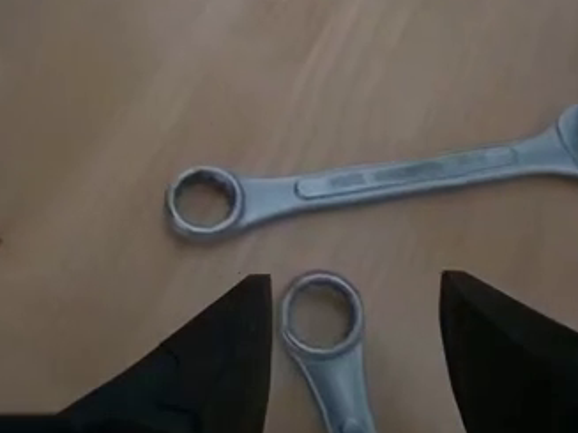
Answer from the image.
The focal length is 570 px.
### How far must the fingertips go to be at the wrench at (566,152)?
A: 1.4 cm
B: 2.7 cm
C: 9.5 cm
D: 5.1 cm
C

